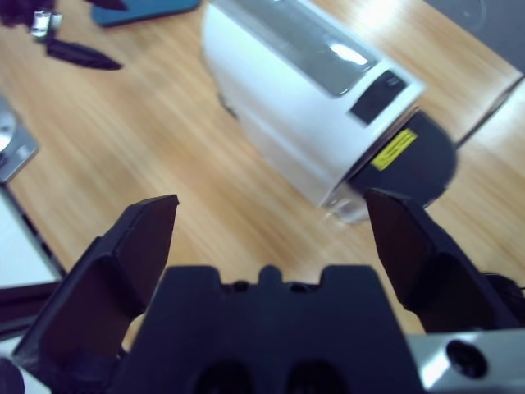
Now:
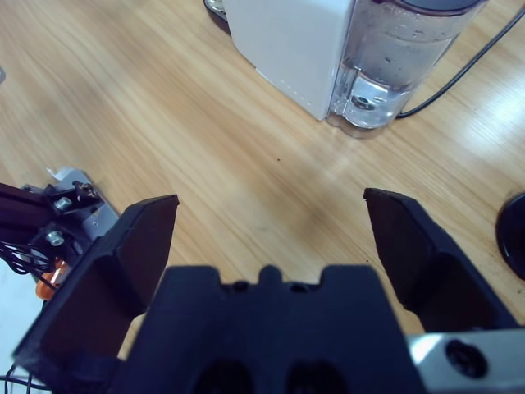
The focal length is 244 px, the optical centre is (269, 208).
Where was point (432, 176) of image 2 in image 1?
hidden
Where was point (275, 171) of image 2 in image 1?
[279, 249]
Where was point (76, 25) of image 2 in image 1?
[102, 100]
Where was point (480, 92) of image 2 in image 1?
[447, 184]
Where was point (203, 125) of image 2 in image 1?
[220, 206]
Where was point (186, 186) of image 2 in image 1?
[208, 260]
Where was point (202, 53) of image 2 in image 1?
[217, 140]
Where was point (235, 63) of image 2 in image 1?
[245, 151]
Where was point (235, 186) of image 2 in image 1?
[247, 261]
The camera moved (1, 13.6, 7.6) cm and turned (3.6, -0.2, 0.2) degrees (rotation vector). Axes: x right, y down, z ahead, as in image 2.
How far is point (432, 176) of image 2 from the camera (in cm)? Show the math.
Same point in image 1: hidden, so can't triangulate
Estimated depth ~ 29.1 cm
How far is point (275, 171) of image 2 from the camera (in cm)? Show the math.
Same point in image 1: (279, 249)
Lens distortion: small
Corrected for the turn = (279, 249) rotated by (-3.6, 0.2, -0.2) degrees = (280, 265)
Shift in y = 265 - 171 = 94 px
Pixels from centre = 265 - 208 = 57 px
Depth = (focal length * move down - pixels from centre * move ahead) / shift = (244 * 13.6 - 57 * 7.6) / 94 = (3318.4 - 433.2) / 94 = 2885.2 / 94 = 30.7 cm
